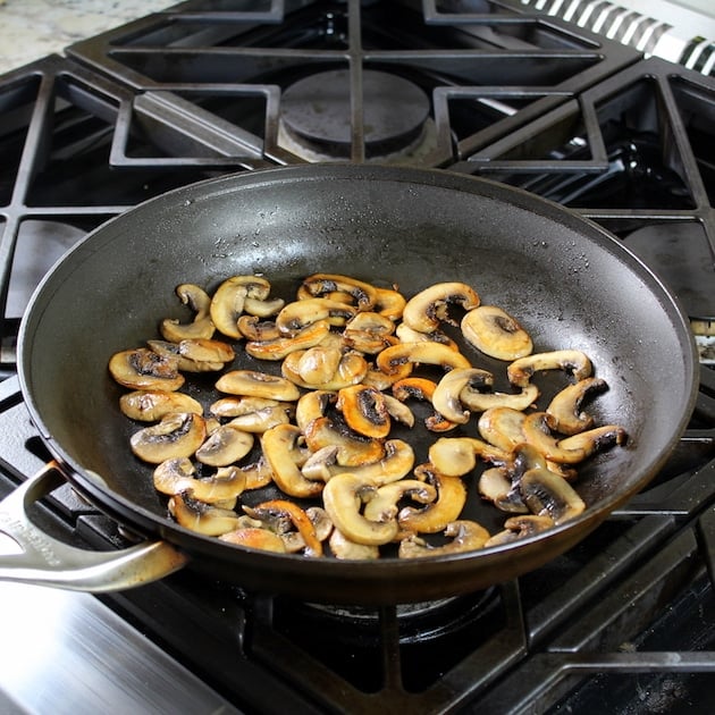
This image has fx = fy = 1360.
**Question:** Which item takes up more length in the real world, the burner cap at (333,112) or the sliced mushroom at (368,470)?
**Answer:** burner cap

**Question:** How far is the sliced mushroom at (368,470) to the burner cap at (333,112)? [inches] No need to be exact. Just the number.
**Answer:** 12

**Question:** Pick the nearer of the burner cap at (333,112) and the sliced mushroom at (368,470).
**Answer:** sliced mushroom

